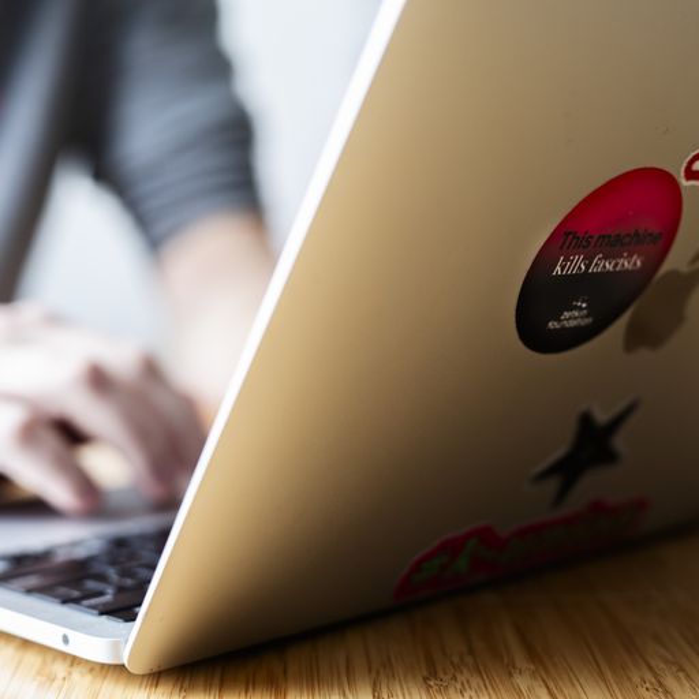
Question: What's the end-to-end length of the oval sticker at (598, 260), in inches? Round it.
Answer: 2in

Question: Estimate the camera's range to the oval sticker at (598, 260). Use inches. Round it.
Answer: 13in

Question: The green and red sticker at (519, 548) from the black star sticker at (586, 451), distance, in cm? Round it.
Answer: 3cm

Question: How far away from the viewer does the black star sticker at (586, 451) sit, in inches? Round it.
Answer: 15in

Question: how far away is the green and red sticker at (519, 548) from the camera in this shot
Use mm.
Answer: 392mm

